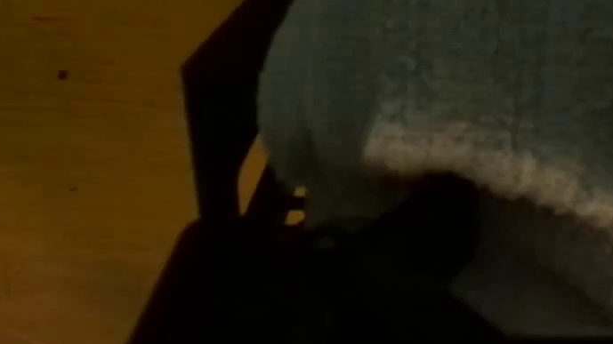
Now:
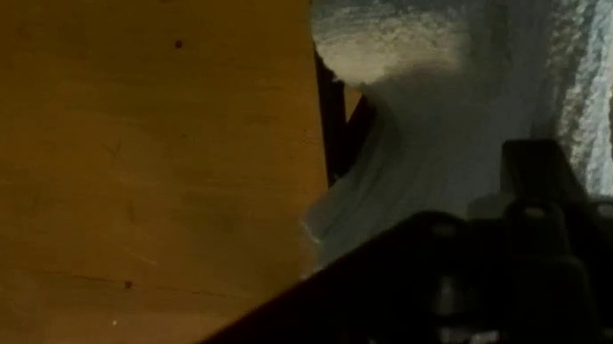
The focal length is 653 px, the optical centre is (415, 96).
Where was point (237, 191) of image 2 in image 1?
[144, 254]
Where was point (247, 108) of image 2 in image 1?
[156, 154]
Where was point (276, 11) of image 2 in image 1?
[193, 33]
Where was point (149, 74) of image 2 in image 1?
[22, 112]
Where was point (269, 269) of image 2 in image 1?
out of view
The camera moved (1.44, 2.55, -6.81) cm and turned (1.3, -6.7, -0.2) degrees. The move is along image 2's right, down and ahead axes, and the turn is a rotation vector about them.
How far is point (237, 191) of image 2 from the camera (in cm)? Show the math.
Same point in image 1: (144, 254)
Lens distortion: small
Corrected for the turn = (144, 254) rotated by (-1.3, 6.7, 0.2) degrees = (228, 262)
Parallax in y = 262 - 191 = 71 px
Pixels from centre = 262 - 96 = 166 px
Depth = (focal length * move down - pixels from centre * move ahead) / parallax = (653 * 2.55 - 166 * (-6.81)) / 71 = (1665.15 - (-1130.46)) / 71 = 2795.61 / 71 = 39.4 cm
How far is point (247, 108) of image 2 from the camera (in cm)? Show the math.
Same point in image 1: (156, 154)
Lens distortion: small
Corrected for the turn = (156, 154) rotated by (-1.3, 6.7, 0.2) degrees = (240, 166)
Parallax in y = 166 - 108 = 58 px
Pixels from centre = 166 - 96 = 70 px
Depth = (focal length * move down - pixels from centre * move ahead) / parallax = (653 * 2.55 - 70 * (-6.81)) / 58 = (1665.15 - (-476.7)) / 58 = 2141.85 / 58 = 36.9 cm
